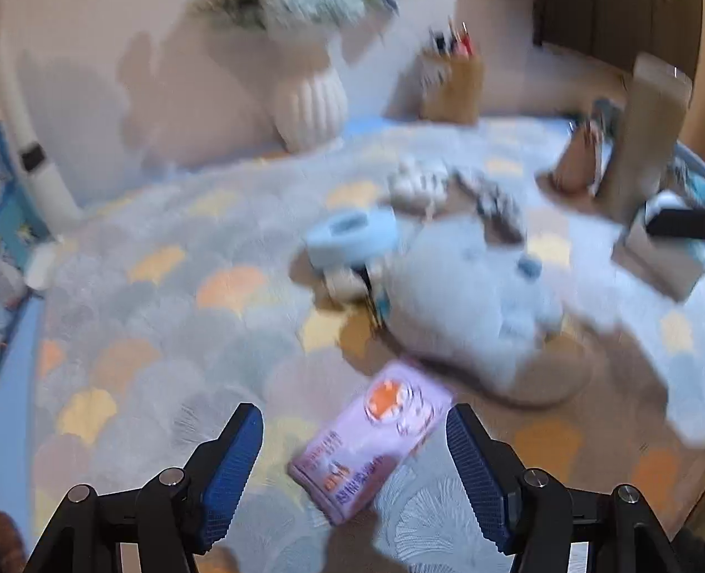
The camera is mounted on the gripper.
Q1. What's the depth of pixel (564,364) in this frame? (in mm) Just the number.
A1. 154

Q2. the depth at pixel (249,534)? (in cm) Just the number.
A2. 12.8

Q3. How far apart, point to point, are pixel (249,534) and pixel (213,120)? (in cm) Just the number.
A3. 45.0

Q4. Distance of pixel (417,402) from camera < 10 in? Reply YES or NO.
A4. YES

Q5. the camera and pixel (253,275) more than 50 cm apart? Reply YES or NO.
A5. NO

